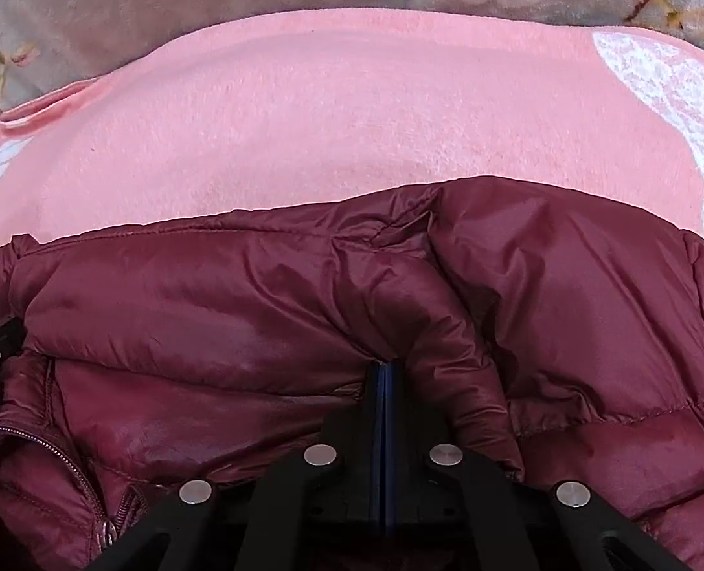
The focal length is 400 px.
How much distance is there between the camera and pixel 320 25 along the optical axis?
0.216 meters

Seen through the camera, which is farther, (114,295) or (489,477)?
(114,295)

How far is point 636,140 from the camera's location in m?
0.144

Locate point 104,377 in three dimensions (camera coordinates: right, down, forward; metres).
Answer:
(-0.082, 0.030, 0.112)

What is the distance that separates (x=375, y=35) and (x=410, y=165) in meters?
0.122

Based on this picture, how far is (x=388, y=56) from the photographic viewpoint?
0.612 ft

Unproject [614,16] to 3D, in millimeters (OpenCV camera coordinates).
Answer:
(190, -204, 202)

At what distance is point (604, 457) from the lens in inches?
2.90

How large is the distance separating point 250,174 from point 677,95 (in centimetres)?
24.7

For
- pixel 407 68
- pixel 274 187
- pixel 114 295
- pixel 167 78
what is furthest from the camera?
pixel 167 78

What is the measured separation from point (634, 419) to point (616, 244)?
0.045 metres

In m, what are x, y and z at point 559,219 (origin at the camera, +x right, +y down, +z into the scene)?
(0.050, -0.016, 0.088)

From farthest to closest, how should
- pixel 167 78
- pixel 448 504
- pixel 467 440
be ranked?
pixel 167 78
pixel 467 440
pixel 448 504

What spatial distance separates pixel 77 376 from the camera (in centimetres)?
11.4

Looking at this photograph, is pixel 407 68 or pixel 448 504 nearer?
pixel 448 504

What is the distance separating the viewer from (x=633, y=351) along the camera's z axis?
7.9cm

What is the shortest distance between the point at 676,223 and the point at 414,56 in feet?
0.498

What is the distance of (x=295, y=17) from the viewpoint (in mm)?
227

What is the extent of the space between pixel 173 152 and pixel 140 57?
196 mm

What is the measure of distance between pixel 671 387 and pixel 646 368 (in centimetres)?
1.2

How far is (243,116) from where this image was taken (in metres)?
0.170

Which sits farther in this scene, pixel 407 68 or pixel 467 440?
pixel 407 68

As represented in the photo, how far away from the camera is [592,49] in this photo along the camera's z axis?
0.635ft
